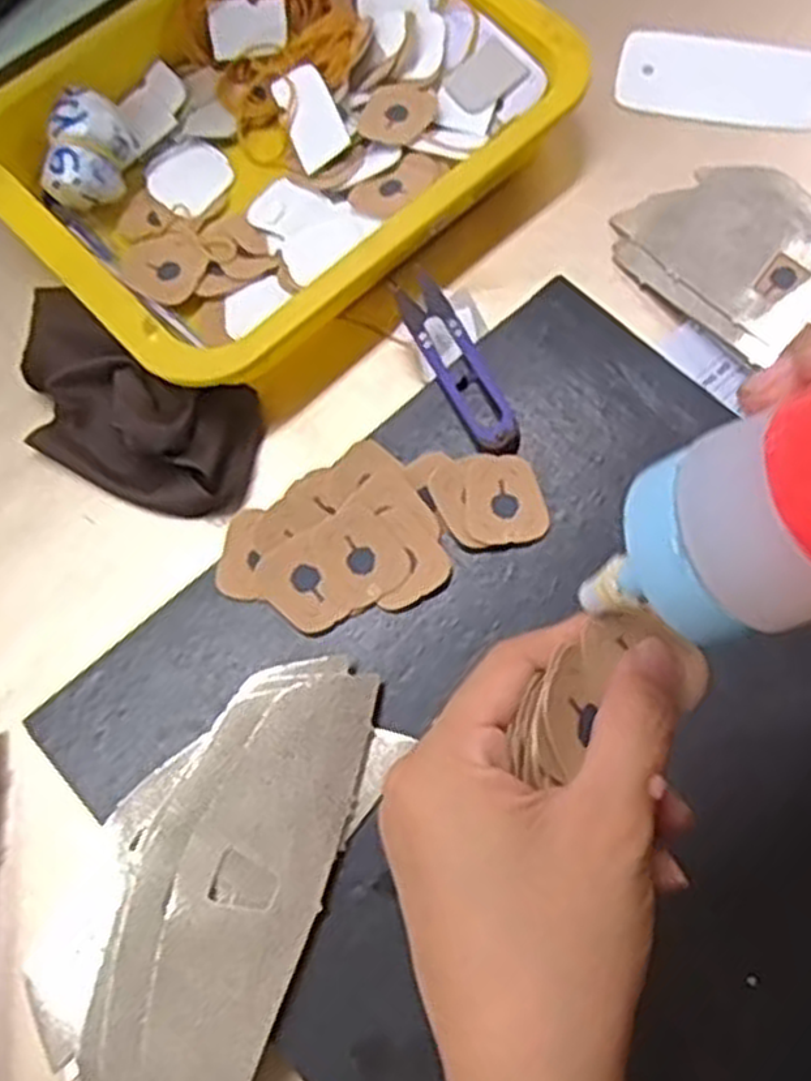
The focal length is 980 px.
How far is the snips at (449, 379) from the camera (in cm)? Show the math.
Edges: (418, 282), (515, 454)
Actual span ≈ 8.5 cm
Span in the image = √((515 − 418)² + (454 − 282)²) = 197 px
Depth = focal length × actual span / span in the image = 980 × 8.5 / 197 = 42.3 cm
